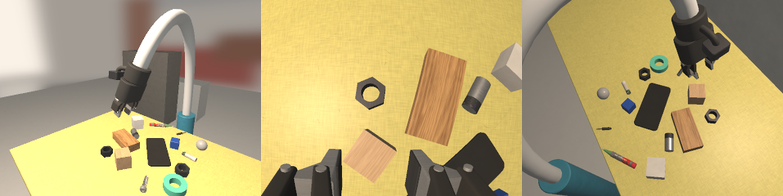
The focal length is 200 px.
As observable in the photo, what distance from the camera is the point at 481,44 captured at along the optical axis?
29.9 centimetres

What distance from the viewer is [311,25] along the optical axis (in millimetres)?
299

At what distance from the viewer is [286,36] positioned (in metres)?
0.30

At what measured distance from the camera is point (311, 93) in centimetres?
28.1

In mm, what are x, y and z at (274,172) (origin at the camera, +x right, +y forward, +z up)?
(-190, 261, -120)

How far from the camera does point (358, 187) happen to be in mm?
262

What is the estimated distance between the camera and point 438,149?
27.3 cm

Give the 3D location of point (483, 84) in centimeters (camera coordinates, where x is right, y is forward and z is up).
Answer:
(13.3, 26.2, 2.2)

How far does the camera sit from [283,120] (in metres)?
0.27

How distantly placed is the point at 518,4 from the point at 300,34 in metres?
0.43

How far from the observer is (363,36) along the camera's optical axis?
296 mm

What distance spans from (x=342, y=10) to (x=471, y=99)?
245 millimetres

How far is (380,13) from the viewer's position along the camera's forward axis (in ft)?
0.99

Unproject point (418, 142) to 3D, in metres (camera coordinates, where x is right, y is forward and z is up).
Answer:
(0.039, 0.274, -0.063)
